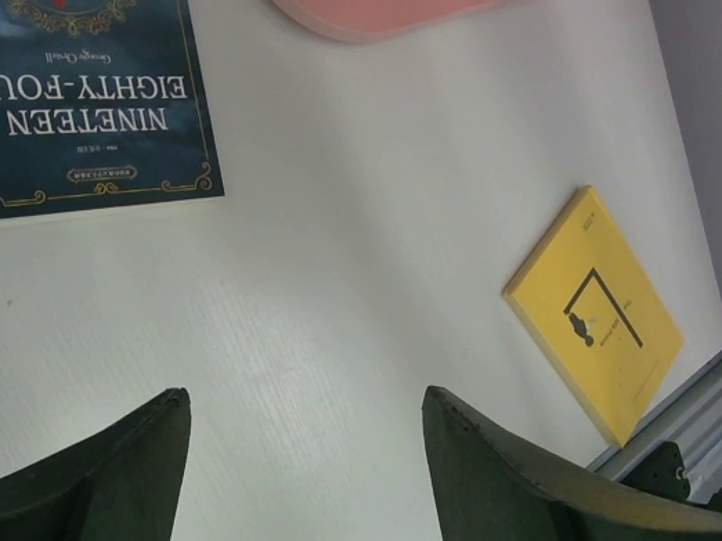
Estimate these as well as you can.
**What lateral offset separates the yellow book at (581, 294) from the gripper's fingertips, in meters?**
Probably 0.260 m right.

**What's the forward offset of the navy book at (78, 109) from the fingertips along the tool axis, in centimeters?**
Approximately 21.3 cm.

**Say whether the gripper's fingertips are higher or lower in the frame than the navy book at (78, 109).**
The gripper's fingertips are lower in the frame.

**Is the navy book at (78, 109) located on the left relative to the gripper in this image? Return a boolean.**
True

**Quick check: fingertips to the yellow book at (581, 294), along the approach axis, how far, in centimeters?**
27.6 cm.

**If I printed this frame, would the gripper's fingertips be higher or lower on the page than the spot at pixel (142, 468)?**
In the frame, the gripper's fingertips appear higher than the spot at pixel (142, 468).

